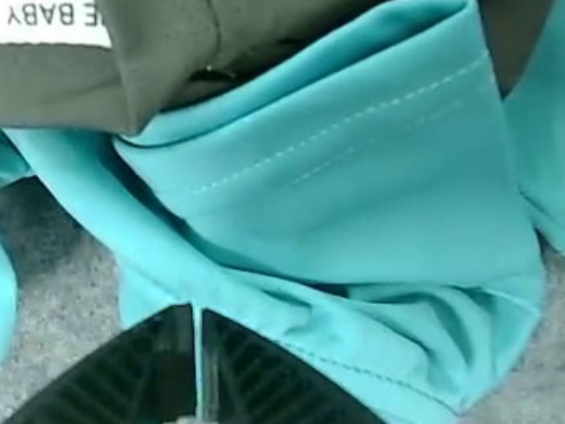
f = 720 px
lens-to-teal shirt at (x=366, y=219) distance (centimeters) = 14.9
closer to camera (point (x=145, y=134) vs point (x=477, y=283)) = point (x=145, y=134)
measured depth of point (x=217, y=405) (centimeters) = 11.8
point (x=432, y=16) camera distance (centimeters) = 12.1
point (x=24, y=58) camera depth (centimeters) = 12.3
